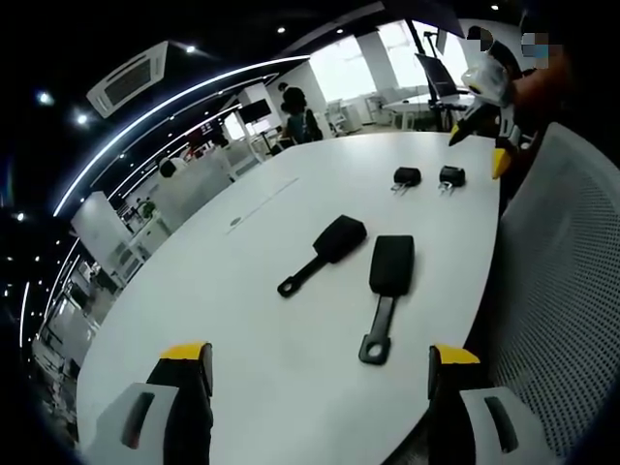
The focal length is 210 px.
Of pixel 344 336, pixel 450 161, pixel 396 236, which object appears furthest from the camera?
pixel 450 161

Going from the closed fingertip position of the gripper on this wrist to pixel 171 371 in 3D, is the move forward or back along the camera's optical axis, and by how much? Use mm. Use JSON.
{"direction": "back", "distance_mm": 57}

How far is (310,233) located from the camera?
0.377 m

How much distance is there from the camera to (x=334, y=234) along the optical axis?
302 millimetres

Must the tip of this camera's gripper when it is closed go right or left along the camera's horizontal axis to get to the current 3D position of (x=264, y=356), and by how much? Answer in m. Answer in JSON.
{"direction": "left", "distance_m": 0.071}

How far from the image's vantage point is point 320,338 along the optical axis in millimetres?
217

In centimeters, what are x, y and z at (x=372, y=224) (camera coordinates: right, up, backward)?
(8.7, 4.0, -33.3)

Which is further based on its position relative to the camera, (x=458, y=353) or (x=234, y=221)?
(x=234, y=221)

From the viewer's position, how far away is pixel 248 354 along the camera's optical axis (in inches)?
9.07

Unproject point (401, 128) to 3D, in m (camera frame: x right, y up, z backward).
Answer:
(1.007, 1.483, -2.085)

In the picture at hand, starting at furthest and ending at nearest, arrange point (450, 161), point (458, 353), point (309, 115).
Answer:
point (309, 115), point (450, 161), point (458, 353)

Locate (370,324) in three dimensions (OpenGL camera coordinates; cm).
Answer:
(5.5, -8.3, -20.9)

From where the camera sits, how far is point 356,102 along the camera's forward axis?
12.235 feet

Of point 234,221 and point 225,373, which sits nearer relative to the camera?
point 225,373

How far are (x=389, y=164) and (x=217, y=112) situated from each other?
6.841m

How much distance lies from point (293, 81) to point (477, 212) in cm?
585.4

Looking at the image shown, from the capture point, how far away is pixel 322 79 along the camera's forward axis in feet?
12.280

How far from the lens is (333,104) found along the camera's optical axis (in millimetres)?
3604

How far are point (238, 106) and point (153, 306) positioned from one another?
6.505 m

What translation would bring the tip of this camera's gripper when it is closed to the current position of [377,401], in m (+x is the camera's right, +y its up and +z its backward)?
(0.049, -0.081, -0.028)

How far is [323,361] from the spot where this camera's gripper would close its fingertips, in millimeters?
101

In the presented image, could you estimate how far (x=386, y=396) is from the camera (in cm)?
14.5

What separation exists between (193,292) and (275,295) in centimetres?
23.6

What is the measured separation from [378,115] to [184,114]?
16.751 ft

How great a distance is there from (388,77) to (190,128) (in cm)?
556.7

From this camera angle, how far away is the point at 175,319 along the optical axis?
13.37 inches

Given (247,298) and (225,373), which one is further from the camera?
(247,298)
